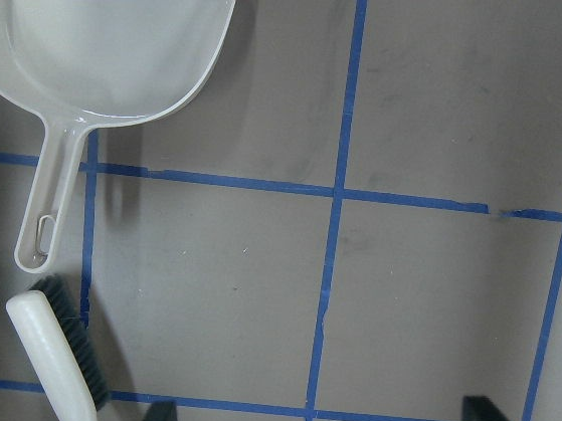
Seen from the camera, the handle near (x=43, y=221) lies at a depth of 38.5 centimetres.
